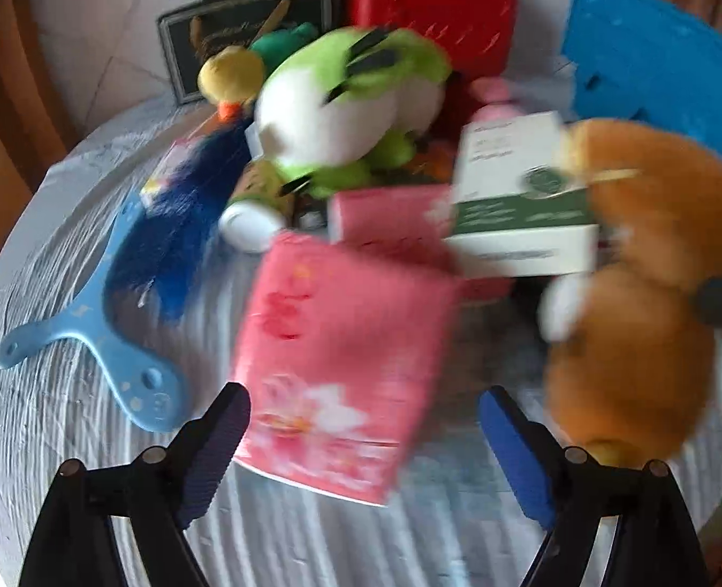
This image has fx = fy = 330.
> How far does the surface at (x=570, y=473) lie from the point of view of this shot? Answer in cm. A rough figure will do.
approximately 6 centimeters
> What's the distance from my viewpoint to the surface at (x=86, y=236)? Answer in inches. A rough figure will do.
approximately 10 inches
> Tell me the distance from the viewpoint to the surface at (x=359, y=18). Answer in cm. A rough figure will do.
approximately 37 centimeters
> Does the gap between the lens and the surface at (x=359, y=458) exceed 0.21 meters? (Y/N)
N
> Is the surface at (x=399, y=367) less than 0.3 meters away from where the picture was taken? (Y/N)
Y
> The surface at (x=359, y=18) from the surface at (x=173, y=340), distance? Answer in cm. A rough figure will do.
approximately 49 centimeters
